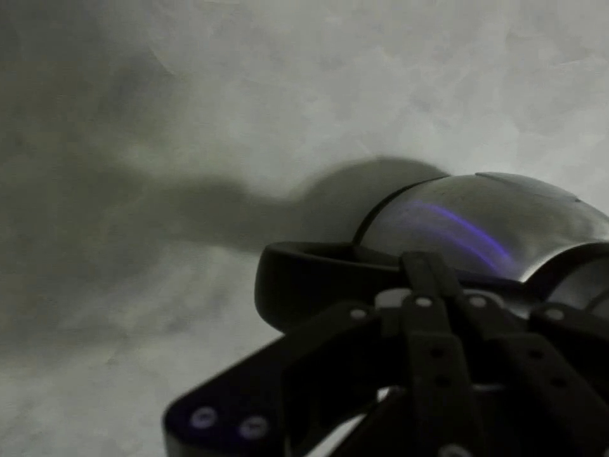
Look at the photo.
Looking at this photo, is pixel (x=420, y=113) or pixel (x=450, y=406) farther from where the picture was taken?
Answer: pixel (x=420, y=113)
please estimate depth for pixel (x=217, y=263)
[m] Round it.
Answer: 0.40m
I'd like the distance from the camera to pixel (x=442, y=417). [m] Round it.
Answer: 0.08m
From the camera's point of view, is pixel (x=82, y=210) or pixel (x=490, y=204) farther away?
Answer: pixel (x=82, y=210)
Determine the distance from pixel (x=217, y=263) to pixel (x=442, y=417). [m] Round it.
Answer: 0.34m
